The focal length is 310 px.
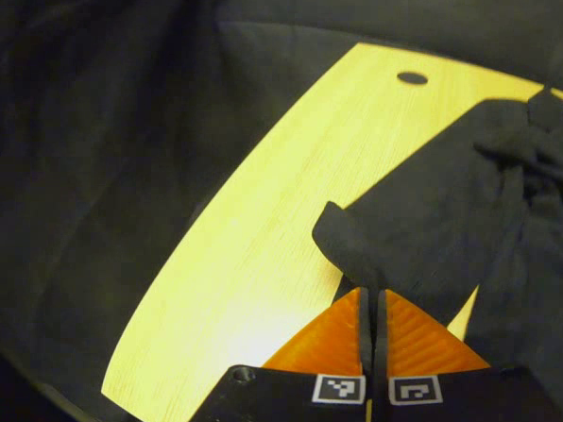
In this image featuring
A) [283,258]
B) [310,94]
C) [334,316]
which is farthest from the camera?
[310,94]

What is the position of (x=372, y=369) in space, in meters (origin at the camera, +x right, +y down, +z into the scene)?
(0.025, 0.062, 0.085)

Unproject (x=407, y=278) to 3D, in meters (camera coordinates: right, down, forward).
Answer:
(0.084, 0.057, 0.192)

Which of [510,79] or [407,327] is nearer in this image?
[407,327]

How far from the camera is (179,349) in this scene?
186 millimetres

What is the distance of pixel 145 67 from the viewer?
0.514 metres

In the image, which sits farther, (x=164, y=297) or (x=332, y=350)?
(x=164, y=297)

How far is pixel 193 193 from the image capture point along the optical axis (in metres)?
0.801

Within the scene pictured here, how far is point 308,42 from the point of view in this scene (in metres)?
0.626

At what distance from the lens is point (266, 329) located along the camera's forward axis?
19.1 cm

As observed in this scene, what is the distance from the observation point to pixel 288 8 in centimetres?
57.4

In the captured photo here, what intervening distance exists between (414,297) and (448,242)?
60 millimetres

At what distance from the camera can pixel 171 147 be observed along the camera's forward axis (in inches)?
26.97

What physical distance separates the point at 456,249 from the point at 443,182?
0.080 metres

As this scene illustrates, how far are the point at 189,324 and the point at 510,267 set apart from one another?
9.50 inches

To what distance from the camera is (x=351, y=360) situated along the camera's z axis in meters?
0.090

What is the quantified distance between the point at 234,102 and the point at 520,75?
0.762 metres

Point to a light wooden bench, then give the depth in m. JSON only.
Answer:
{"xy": [246, 240], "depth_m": 0.238}
